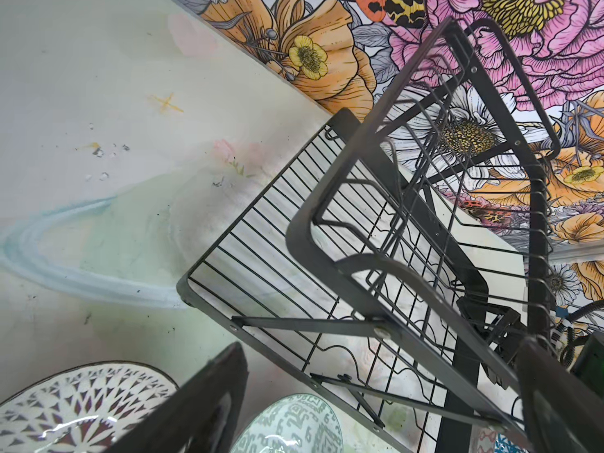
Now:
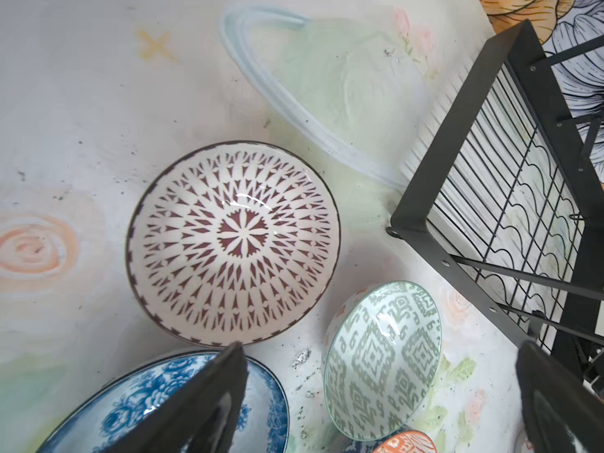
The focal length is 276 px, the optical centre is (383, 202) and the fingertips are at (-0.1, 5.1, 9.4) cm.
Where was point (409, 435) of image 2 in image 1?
out of view
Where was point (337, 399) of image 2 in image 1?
out of view
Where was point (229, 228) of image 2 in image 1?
out of view
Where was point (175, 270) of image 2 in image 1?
out of view
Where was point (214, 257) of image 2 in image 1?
out of view
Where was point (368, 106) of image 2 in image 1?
[209, 242]
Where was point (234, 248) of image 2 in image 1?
out of view
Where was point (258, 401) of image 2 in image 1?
out of view
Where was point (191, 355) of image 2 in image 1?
out of view
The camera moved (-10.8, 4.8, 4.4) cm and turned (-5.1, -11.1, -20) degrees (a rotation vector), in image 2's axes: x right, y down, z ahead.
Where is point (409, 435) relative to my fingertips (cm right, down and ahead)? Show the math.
Same point in image 1: out of view, so can't triangulate
Depth by eye: about 24.1 cm
Right of the camera: about 2.3 cm
Down from the camera: about 19.0 cm
Offset = (right, down, depth) - fingertips = (2.3, 19.0, 24.1) - (-0.1, 5.1, 9.4) = (2.4, 13.9, 14.7) cm
If I closed now, would that point be between the fingertips? no
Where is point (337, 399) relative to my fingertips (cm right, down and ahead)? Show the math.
Same point in image 1: out of view, so can't triangulate
Depth by eye: about 22.4 cm
Right of the camera: about -3.7 cm
Down from the camera: about 14.9 cm
Offset = (right, down, depth) - fingertips = (-3.7, 14.9, 22.4) - (-0.1, 5.1, 9.4) = (-3.6, 9.8, 13.0) cm
If I closed now, would that point be between the fingertips? no
